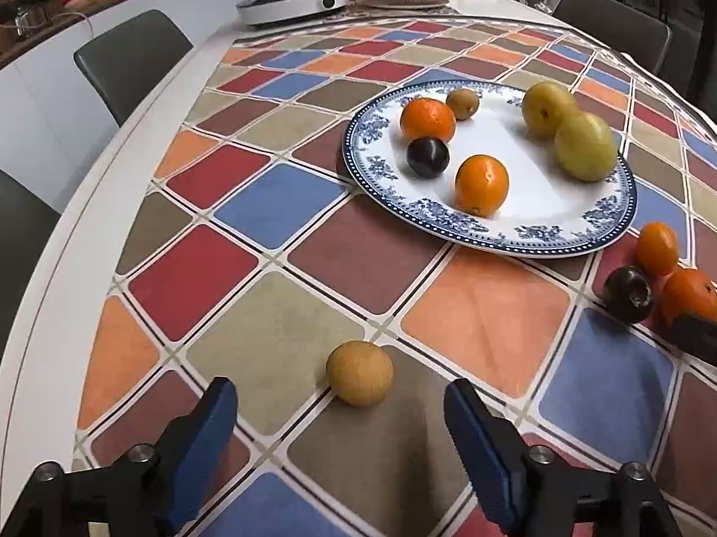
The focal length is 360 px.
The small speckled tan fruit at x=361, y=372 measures 0.026 metres across.
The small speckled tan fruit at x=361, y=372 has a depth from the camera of 0.132 metres.
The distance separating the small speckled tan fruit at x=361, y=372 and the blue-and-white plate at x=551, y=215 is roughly 0.153 metres.
